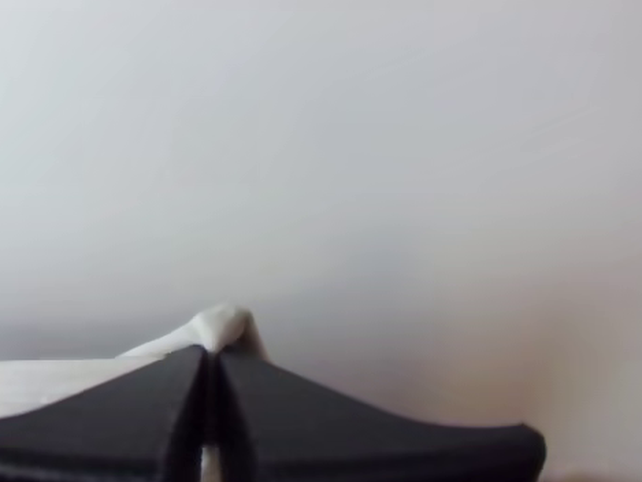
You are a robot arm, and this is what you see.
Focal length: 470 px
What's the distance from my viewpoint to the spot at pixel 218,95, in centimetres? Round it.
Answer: 29 cm
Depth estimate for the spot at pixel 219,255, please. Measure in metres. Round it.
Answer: 0.33 m
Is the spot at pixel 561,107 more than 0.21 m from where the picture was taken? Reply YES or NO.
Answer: YES
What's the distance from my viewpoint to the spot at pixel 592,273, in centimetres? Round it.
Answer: 34 cm
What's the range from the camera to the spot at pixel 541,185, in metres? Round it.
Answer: 0.31 m
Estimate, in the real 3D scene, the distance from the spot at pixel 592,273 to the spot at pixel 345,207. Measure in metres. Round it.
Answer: 0.22 m
